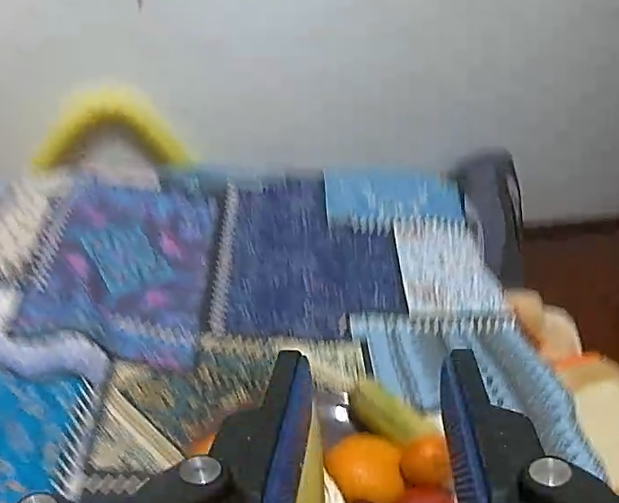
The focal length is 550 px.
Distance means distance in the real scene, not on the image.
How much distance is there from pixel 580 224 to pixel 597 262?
0.178 m

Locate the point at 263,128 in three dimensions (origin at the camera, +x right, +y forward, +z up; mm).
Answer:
(-126, 1435, 323)

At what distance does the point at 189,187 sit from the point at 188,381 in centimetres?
30.8

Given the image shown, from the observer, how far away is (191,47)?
1271 millimetres

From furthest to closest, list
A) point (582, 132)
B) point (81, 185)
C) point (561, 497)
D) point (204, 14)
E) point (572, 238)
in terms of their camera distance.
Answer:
1. point (572, 238)
2. point (582, 132)
3. point (204, 14)
4. point (81, 185)
5. point (561, 497)

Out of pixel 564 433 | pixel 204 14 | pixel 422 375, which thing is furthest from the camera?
pixel 204 14

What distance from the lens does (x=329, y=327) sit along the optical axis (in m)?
0.560

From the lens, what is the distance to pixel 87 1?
1.137 meters

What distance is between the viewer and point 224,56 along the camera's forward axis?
130.6cm

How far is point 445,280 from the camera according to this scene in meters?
0.624

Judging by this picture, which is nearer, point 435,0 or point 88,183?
point 88,183

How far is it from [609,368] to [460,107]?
1204 mm

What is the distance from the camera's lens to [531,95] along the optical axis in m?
1.619

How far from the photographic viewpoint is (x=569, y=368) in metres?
0.503

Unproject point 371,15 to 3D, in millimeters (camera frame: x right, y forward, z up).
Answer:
(153, 1351, 619)

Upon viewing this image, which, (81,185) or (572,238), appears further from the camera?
(572,238)

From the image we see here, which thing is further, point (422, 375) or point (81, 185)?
point (81, 185)

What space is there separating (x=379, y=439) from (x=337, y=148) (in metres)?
1.233

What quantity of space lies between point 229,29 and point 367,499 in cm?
120.0

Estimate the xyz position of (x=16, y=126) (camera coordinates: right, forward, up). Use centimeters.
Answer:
(-74.7, 122.8, 30.0)

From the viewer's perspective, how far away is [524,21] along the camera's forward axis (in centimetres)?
147.1

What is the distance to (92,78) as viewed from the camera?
1234mm

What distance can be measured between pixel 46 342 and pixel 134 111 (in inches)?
37.66
